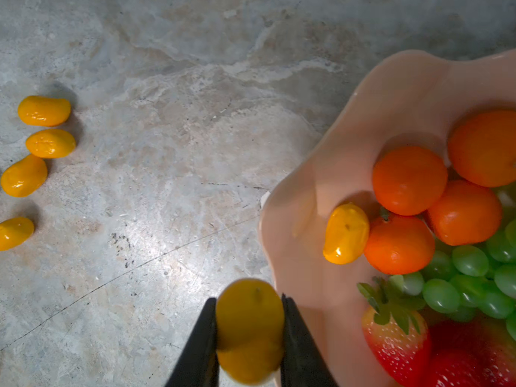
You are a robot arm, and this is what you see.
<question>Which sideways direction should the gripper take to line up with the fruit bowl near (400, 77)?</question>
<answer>right</answer>
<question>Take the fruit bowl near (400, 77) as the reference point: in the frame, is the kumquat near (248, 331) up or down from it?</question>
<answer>down</answer>
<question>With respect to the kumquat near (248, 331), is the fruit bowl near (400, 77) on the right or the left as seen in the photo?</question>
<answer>right</answer>
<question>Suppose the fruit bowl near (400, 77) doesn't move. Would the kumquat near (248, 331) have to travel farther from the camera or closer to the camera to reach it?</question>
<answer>farther</answer>
